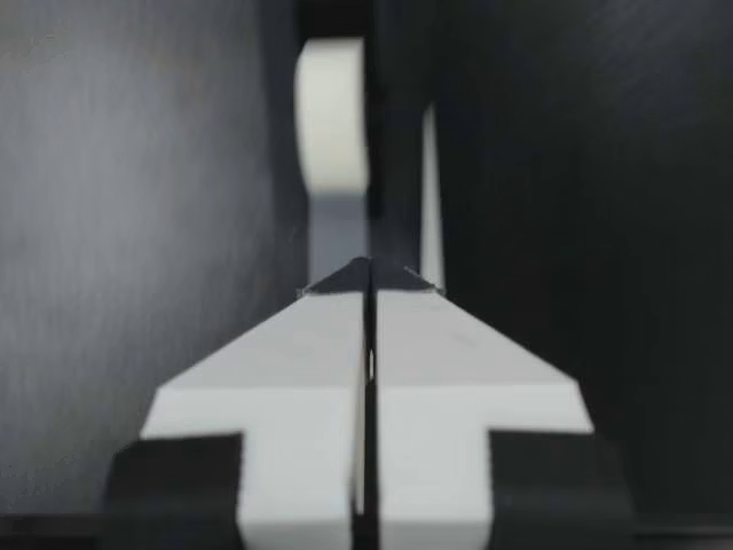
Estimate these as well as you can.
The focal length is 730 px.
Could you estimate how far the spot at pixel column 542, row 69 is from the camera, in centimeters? 29.0 centimeters
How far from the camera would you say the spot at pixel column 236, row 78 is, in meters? 0.299 meters
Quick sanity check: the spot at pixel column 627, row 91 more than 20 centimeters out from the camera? yep
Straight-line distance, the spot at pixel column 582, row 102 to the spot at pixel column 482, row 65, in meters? 0.042 meters
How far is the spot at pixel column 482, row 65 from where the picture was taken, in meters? 0.293 meters
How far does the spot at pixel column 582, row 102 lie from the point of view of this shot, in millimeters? 288 millimeters
